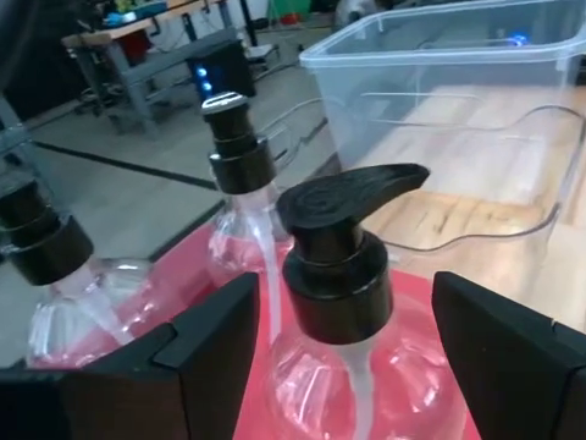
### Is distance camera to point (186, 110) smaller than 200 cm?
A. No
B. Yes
A

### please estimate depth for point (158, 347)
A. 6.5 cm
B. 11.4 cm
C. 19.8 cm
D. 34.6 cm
A

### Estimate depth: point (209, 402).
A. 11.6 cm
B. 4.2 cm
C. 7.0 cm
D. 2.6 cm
C

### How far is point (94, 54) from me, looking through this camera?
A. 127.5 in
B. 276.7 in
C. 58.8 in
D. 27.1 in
A

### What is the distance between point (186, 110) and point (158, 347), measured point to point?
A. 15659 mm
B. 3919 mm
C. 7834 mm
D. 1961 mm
B

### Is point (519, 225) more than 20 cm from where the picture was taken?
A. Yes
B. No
A

